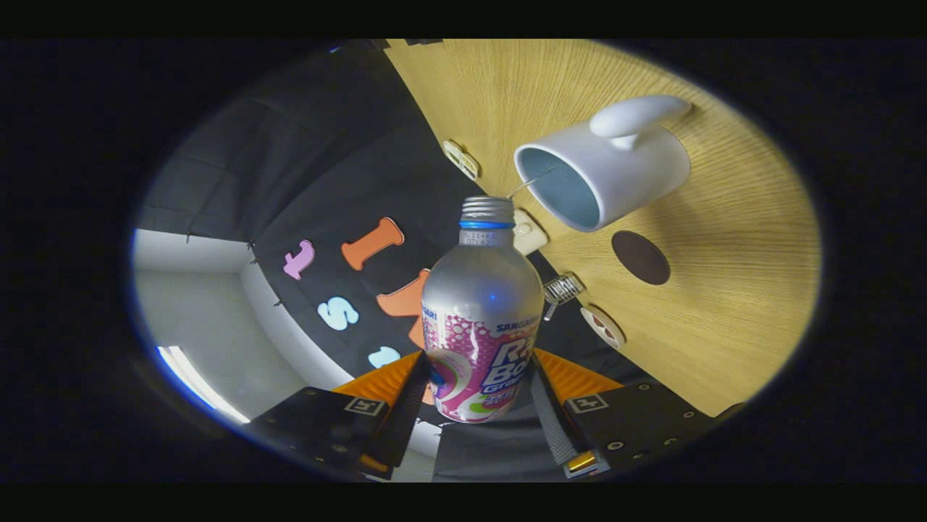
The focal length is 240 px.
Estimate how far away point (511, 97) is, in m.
0.197
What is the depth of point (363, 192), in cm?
82.6
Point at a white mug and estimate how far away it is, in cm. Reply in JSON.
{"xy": [613, 164], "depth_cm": 6.5}
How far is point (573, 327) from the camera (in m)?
0.960
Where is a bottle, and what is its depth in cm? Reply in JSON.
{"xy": [481, 292], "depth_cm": 9.6}
